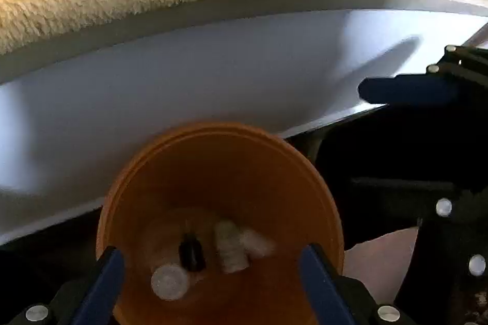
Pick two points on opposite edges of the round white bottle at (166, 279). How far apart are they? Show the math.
Actual span: about 5.7 cm
Edges: (155, 270), (185, 294)
Span in pixels = sqrt((185 - 155)^2 + (294 - 270)^2) = 38 px
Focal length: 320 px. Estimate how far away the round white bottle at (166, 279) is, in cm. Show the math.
Distance from the camera = focal length * actual span / span in pixels = 320 * 5.7 / 38 = 48.0 cm
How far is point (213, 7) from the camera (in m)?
0.125
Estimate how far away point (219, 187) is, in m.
0.436
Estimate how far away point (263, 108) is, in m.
0.353
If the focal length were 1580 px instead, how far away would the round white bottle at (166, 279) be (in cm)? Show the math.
Distance from the camera = focal length * actual span / span in pixels = 1580 * 5.7 / 38 = 237.0 cm
